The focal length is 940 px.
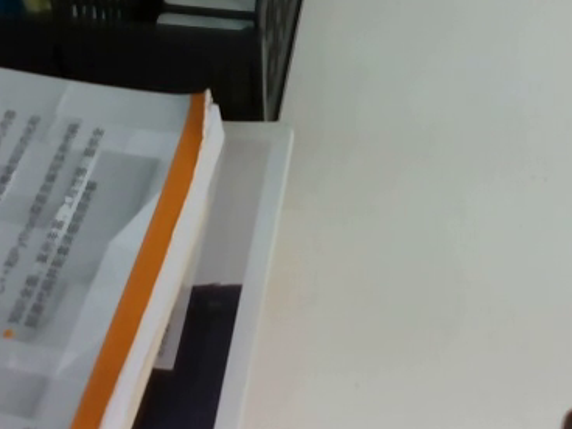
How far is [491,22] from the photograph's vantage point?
0.501 metres

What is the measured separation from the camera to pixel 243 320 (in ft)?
1.125

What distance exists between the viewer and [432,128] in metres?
0.458

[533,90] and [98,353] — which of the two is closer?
[98,353]

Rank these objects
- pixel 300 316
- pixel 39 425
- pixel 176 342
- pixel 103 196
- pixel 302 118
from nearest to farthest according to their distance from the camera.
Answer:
pixel 39 425
pixel 103 196
pixel 176 342
pixel 300 316
pixel 302 118

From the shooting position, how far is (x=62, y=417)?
0.249 metres

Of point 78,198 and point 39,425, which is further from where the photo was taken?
point 78,198

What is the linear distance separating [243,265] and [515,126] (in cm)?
17.3

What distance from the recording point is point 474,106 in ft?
1.529

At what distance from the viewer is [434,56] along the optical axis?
487 millimetres

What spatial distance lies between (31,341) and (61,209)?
0.046 m

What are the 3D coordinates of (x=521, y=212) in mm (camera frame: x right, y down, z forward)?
(106, -1, 429)

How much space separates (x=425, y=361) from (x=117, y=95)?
0.543ft

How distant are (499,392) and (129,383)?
17.4 centimetres

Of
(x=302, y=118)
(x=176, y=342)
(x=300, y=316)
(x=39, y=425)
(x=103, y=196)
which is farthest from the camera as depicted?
(x=302, y=118)

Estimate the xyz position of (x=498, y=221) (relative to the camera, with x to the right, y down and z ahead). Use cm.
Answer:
(9.4, 0.3, 42.5)

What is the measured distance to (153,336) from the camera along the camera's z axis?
279 mm

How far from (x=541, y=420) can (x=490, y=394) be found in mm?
21

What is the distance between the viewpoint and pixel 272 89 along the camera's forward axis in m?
0.431

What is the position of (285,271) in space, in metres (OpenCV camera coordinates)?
(0.000, 0.025, 0.410)

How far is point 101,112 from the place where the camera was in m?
0.311

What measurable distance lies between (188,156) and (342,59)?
20.5cm

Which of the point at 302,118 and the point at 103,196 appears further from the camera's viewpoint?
the point at 302,118
